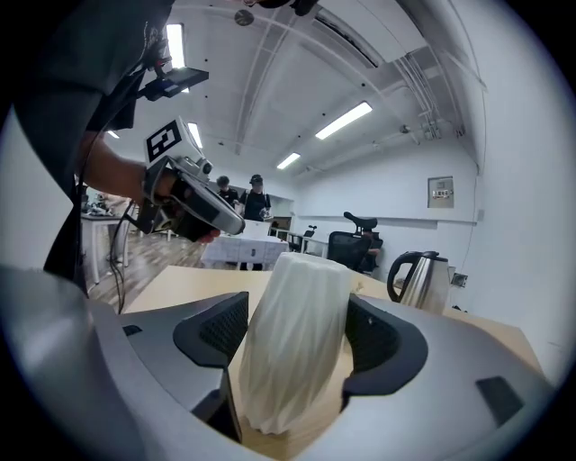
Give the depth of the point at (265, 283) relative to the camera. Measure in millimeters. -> 487mm from the camera.
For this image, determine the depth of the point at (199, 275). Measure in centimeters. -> Approximately 42.2cm.
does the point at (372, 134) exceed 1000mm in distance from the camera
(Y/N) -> Y
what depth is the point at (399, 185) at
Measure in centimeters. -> Close to 218.7cm.
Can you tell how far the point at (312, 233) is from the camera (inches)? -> Estimated at 158.1in.
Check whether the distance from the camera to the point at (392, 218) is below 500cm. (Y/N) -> Y
